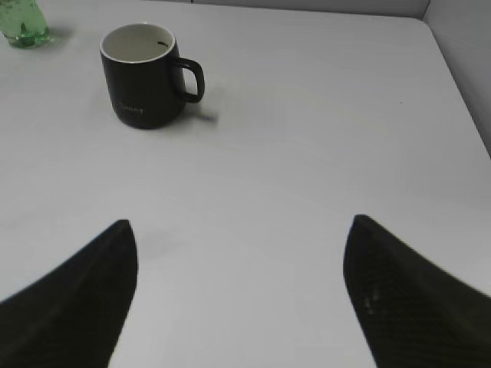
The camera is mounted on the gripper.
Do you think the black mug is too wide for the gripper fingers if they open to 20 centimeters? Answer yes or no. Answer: no
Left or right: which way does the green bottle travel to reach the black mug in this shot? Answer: right
